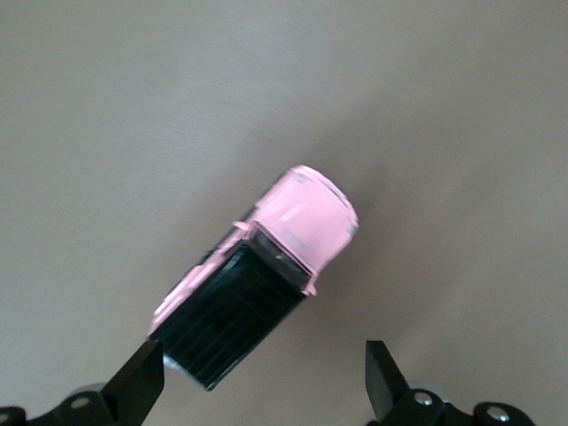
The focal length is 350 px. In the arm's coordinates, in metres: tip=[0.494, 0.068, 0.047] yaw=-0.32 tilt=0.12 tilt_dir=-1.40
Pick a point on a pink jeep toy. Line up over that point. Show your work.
Pink jeep toy: pixel (258, 287)
Spot straight below the gripper: (265, 337)
Offset right in the picture ≈ -0.002 m
Offset up in the picture ≈ 0.027 m
Picture right, in the arm's axes = (cos(yaw), sin(yaw)) = (cos(-0.32), sin(-0.32)) = (0.949, -0.315)
Picture up, in the arm's axes = (-sin(yaw), cos(yaw)) = (0.315, 0.949)
Move = offset right · picture right + offset up · picture up = -0.002 · (0.949, -0.315) + 0.027 · (0.315, 0.949) = (0.007, 0.026) m
Goal = tip + move = (0.494, 0.068) + (0.007, 0.026) = (0.501, 0.094) m
Length of the move = √(0.007² + 0.026²) = 0.027 m
Lined up before the move (within 0.02 m)? 0.027 ≥ 0.02, so no
